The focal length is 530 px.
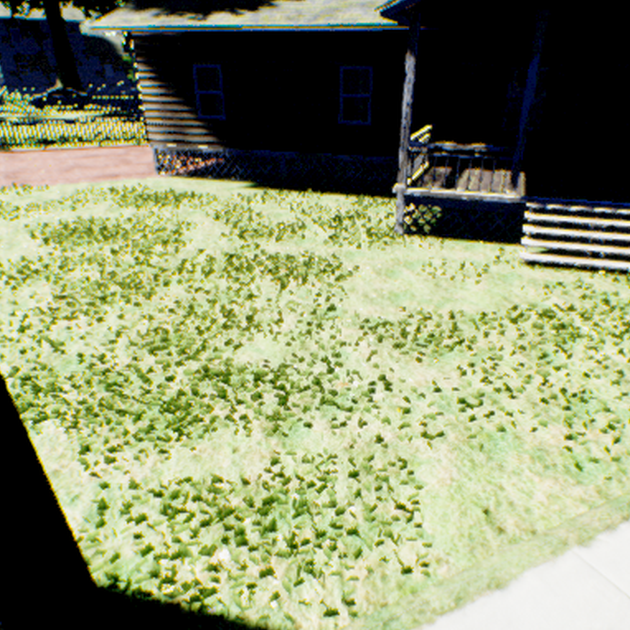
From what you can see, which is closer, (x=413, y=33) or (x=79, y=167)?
(x=413, y=33)

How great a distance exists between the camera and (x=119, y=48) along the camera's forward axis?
77324 millimetres

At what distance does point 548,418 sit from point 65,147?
28.2m

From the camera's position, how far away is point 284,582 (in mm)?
3903

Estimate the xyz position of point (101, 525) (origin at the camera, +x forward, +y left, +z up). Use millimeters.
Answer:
(4533, 1907, -1883)

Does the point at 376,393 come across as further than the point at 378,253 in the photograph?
No

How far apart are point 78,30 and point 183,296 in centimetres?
7802

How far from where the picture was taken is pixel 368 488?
4.92 metres

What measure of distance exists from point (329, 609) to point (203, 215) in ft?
42.7

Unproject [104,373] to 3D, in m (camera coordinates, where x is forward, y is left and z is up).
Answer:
(7.06, 2.79, -0.81)

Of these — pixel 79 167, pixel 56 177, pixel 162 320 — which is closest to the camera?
pixel 162 320

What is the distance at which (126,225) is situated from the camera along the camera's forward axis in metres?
14.3

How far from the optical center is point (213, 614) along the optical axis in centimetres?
365

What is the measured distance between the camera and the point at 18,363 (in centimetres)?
739

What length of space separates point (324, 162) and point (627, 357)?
43.1ft

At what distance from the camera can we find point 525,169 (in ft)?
53.5

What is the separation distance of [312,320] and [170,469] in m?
3.92

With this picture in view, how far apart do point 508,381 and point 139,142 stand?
26.8m

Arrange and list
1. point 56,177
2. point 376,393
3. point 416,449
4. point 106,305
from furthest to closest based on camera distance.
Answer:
1. point 56,177
2. point 106,305
3. point 376,393
4. point 416,449

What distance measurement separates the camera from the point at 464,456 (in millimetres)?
5421

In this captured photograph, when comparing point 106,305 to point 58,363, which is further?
point 106,305

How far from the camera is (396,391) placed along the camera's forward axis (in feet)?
21.8

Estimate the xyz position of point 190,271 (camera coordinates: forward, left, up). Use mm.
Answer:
(10809, 2466, 794)
